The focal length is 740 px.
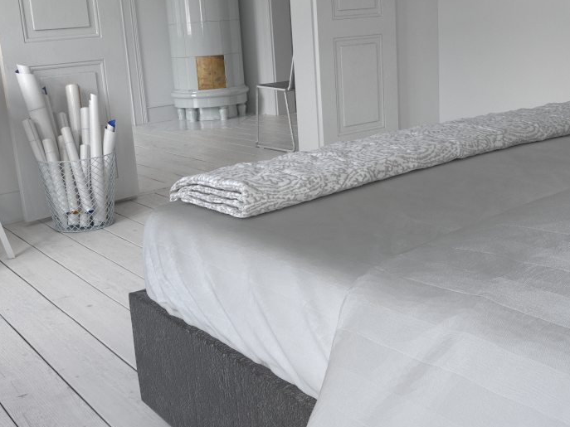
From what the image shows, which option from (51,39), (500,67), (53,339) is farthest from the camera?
(500,67)

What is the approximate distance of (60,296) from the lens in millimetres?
2617

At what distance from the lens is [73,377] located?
6.52 ft

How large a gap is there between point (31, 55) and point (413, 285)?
2.98m

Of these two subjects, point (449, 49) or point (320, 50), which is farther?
point (449, 49)

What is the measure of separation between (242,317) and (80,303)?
143 cm

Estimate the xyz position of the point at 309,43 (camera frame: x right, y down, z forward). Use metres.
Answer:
(0.15, -1.08, 4.67)

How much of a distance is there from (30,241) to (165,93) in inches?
169

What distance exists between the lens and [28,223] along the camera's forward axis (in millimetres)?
3674

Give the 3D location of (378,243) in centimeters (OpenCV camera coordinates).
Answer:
(15, 5, 119)

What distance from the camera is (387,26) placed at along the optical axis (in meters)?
4.90

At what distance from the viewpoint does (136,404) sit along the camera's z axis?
1827 millimetres

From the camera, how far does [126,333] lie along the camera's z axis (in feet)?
7.40

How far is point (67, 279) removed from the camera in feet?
9.17

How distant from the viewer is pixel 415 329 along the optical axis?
37.3 inches

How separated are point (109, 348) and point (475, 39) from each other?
3.73 metres

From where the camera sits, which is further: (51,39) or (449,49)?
(449,49)

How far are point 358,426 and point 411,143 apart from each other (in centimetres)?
88

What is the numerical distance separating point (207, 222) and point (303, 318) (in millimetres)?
382

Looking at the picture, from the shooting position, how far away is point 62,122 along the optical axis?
3576 mm

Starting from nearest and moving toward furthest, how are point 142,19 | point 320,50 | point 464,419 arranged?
point 464,419, point 320,50, point 142,19

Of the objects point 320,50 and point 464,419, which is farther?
point 320,50

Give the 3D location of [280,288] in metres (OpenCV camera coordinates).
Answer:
(-0.01, 0.12, 1.19)
